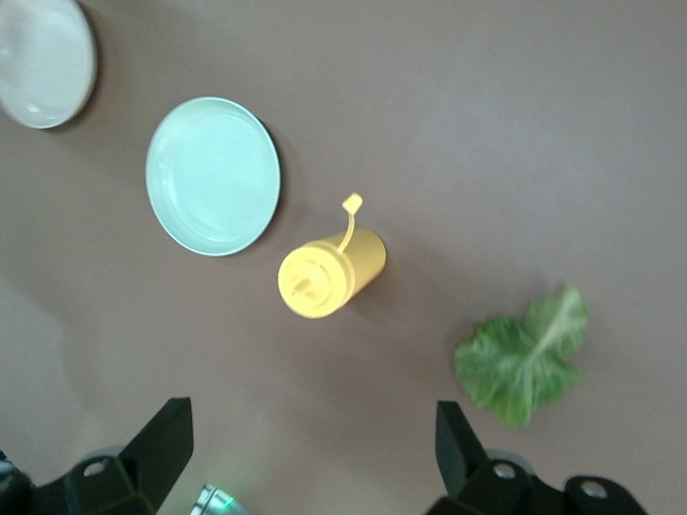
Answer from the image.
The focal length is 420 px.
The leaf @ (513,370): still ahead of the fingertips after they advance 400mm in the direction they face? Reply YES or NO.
NO
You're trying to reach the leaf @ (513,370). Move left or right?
right
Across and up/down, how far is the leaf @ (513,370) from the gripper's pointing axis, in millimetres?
197mm to the right, 95mm down
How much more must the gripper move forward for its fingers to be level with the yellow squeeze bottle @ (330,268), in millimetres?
184mm
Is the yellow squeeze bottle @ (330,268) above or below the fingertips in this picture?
above
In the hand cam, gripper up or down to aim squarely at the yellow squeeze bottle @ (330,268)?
up
